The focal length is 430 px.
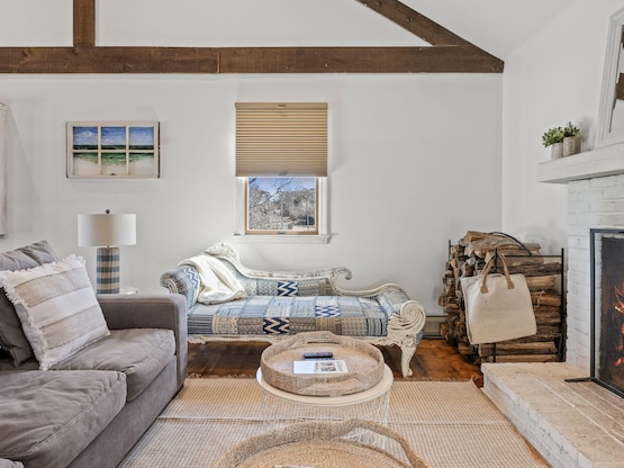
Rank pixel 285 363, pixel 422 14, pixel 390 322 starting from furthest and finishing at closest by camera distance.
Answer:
pixel 422 14 > pixel 390 322 > pixel 285 363

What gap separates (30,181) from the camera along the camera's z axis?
13.1 feet

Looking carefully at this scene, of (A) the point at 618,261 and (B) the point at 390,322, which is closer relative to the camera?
(A) the point at 618,261

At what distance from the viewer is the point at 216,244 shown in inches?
153

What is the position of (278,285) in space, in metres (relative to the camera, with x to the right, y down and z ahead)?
(-0.29, 0.44, 3.72)

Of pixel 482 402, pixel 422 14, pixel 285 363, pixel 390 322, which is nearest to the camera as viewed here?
pixel 285 363

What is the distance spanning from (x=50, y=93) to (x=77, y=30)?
620mm

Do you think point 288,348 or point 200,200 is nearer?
point 288,348

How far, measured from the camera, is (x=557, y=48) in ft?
9.99

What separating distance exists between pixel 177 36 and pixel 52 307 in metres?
2.90

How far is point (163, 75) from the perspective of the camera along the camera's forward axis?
13.1ft

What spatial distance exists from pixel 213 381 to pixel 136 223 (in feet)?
6.10

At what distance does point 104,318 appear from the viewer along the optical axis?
233cm

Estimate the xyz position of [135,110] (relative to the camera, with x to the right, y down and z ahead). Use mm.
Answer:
(-1608, -1123, 3985)

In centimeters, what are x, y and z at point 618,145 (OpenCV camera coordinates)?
(141, -41, 196)

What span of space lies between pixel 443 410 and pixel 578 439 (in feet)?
2.63

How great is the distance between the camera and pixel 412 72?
390cm

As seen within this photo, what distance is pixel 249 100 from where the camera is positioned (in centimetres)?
396

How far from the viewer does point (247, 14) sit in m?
3.93

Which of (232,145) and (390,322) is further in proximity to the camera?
(232,145)

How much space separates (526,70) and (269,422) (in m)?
3.28

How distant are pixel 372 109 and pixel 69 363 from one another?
3091 mm

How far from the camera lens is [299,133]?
154 inches
